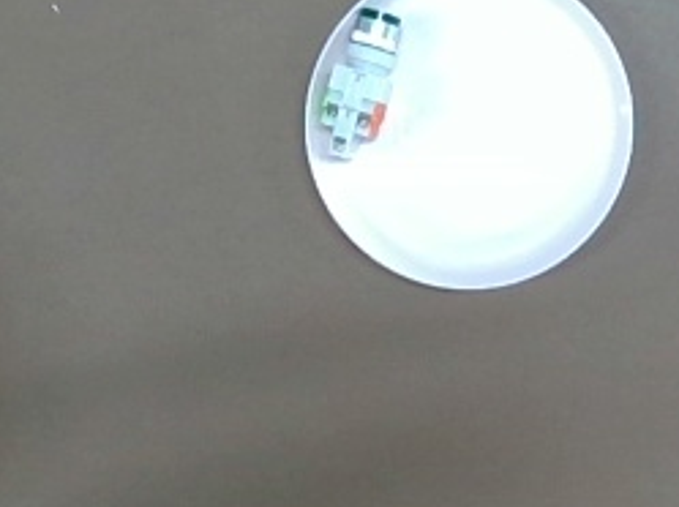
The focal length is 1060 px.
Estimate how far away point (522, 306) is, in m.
0.623
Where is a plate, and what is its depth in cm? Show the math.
Position in the image: (492, 173)
Opposite edges: (306, 124), (631, 124)
Span in pixels = 631 - 306 = 325 px
Physical span: about 18.4 cm
Distance from the camera = focal length * physical span / span in pixels = 1060 * 18.4 / 325 = 60.0 cm
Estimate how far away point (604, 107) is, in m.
0.604
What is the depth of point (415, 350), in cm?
62.9
